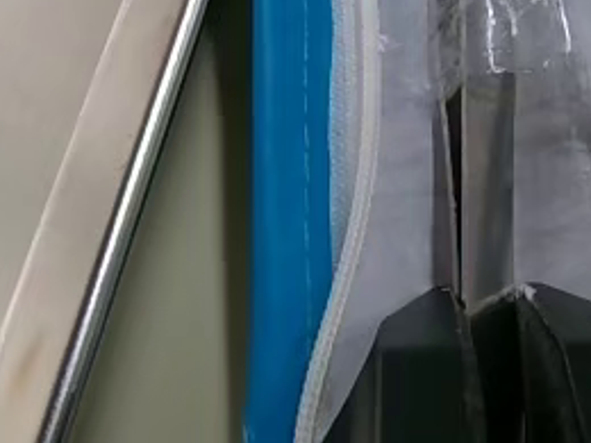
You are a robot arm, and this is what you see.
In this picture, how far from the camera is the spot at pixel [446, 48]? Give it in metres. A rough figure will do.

0.12 m

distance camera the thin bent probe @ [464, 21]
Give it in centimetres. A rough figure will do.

12 cm

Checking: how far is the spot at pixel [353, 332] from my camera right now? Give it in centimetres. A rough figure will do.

10 cm

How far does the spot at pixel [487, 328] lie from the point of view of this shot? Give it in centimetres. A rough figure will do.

9 cm

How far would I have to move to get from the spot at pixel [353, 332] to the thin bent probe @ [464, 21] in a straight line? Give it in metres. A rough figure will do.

0.05 m

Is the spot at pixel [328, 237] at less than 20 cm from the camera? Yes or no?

Yes

